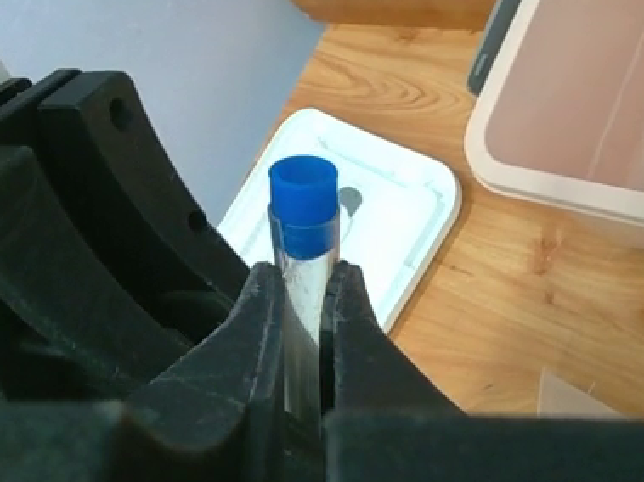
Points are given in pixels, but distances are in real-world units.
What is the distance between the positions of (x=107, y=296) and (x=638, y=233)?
1.010 ft

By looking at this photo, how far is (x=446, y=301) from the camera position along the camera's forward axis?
1.678 ft

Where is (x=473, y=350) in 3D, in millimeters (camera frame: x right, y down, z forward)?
(100, 71, 485)

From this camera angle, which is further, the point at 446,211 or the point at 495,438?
the point at 446,211

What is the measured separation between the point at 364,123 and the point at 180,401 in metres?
0.560

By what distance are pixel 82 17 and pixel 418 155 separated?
11.92 inches

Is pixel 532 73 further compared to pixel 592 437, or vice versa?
pixel 532 73

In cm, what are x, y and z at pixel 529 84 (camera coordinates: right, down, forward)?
(10.9, -8.3, 37.5)

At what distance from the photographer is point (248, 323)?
4.35 inches

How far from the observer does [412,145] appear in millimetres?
584

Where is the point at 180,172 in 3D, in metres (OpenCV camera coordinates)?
(-0.136, -0.068, 0.709)

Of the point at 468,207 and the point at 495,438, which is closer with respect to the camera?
the point at 495,438

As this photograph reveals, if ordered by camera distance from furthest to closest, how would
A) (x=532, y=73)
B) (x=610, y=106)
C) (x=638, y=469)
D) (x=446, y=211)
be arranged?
(x=446, y=211) → (x=610, y=106) → (x=532, y=73) → (x=638, y=469)

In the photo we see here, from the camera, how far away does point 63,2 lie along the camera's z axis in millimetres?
588

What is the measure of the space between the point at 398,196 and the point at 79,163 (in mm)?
422

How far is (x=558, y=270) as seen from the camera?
1.528 feet

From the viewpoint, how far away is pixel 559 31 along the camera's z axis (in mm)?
381

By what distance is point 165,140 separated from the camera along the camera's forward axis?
0.688 metres

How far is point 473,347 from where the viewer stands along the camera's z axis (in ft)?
1.596

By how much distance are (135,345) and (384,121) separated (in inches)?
19.24

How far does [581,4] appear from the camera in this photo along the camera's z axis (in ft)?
1.275

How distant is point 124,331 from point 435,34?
20.47 inches

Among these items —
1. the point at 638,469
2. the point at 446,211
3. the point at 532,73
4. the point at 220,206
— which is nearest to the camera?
the point at 638,469
